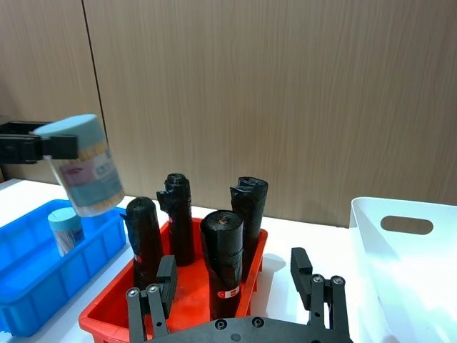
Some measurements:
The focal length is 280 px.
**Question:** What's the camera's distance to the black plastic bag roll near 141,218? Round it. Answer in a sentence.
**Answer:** It's about 35cm away.

